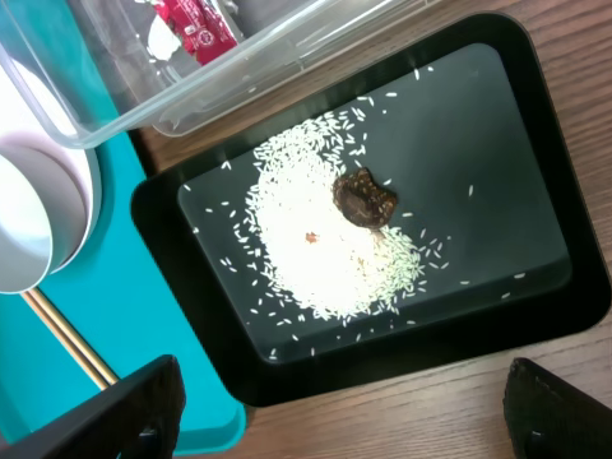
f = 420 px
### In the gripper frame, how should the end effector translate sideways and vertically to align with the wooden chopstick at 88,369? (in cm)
The gripper should go 24.3 centimetres to the left and 21.3 centimetres down.

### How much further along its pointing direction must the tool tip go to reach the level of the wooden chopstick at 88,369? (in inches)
Roughly 8.9 inches.

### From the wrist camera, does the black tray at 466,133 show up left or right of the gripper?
Right, as far as I can tell.

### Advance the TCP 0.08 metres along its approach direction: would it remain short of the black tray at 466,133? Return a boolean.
true

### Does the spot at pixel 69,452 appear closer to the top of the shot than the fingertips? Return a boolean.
False.

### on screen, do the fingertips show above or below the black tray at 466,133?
In the camera image, the fingertips are below the black tray at 466,133.

